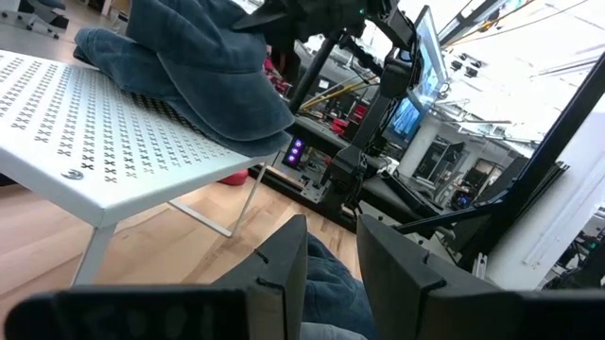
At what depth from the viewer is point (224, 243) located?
48.5 centimetres

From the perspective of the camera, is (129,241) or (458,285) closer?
(458,285)

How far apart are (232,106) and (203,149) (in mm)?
82

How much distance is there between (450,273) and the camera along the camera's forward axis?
2.52 inches

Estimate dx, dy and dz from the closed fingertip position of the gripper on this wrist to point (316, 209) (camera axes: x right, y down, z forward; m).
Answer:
(0.018, 0.074, 0.662)

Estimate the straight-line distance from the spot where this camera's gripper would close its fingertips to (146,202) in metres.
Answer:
0.135

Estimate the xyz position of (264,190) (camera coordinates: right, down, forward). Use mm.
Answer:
(-102, 45, 765)

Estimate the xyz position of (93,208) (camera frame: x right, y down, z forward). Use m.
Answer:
(-0.111, 0.019, 0.159)

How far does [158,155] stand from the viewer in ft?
0.799

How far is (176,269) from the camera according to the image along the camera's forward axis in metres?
0.382

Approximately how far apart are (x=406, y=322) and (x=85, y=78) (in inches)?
15.62

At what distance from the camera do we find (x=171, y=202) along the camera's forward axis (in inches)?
20.45

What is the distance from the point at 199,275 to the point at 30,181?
10.32 inches

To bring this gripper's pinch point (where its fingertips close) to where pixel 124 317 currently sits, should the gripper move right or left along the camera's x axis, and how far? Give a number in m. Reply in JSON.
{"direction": "left", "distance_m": 0.031}

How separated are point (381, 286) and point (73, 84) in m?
0.350

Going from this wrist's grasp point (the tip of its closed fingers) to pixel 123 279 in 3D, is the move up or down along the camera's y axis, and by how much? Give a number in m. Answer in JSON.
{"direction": "down", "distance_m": 0.097}

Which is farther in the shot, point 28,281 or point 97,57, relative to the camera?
point 97,57

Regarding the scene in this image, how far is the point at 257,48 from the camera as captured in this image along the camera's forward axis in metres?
0.379

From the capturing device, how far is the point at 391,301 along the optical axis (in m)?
0.074

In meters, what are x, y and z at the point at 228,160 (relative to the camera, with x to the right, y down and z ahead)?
(-0.079, -0.012, 0.316)

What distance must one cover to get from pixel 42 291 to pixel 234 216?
32.6 cm

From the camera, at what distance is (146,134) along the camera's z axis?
0.889ft

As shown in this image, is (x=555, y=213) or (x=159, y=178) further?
(x=555, y=213)

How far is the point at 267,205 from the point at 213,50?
1.357 feet

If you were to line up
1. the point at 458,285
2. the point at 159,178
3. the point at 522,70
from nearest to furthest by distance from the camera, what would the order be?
the point at 458,285 → the point at 159,178 → the point at 522,70

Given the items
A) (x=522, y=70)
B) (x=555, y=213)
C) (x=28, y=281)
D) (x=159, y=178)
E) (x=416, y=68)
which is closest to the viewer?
(x=159, y=178)

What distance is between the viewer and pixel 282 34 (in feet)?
1.387
